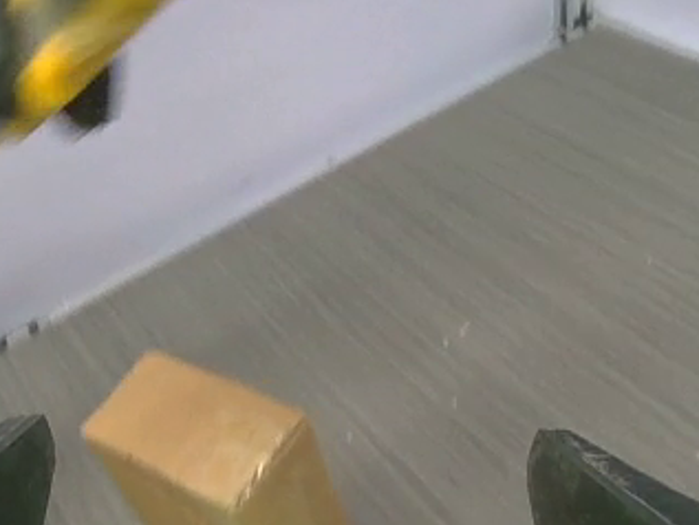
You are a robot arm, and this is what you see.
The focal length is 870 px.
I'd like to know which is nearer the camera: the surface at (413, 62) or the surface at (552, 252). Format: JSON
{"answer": "surface at (552, 252)"}
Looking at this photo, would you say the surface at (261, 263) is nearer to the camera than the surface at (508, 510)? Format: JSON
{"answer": false}
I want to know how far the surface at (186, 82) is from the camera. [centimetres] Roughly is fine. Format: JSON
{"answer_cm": 76}
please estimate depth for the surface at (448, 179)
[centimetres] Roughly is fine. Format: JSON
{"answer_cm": 75}
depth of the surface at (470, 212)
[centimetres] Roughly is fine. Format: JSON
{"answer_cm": 71}
